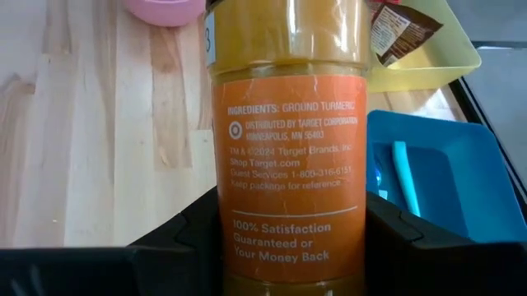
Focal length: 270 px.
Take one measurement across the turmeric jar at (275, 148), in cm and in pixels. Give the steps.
True span ≈ 3.9 cm
Edges: (215, 148), (365, 148)
Span in pixels = 365 - 215 = 150 px
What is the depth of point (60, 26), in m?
0.37
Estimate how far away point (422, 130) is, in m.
0.36
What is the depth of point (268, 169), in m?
0.06
